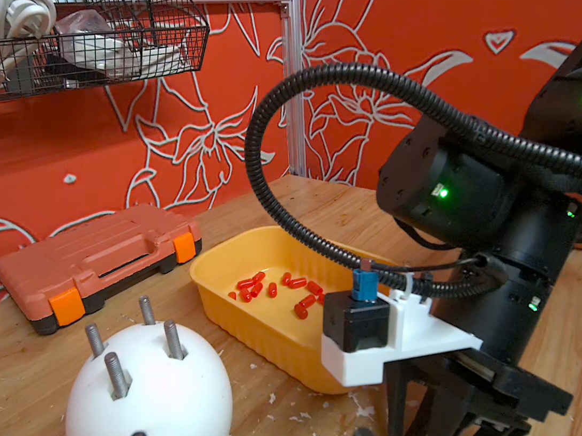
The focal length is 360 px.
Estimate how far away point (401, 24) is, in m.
0.712
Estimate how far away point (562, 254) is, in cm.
20.3
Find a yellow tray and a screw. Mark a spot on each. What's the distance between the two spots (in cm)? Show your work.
Yellow tray: at (262, 321), depth ~ 33.5 cm
Screw: at (112, 363), depth ~ 21.4 cm
Offset in the image plane ~ 9.5 cm
Depth offset = 33.5 - 21.4 = 12.1 cm
Distance = sqrt(offset in the image plane**2 + depth offset**2) = sqrt(9.5**2 + 12.1**2) = 15.4 cm
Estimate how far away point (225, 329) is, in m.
0.415
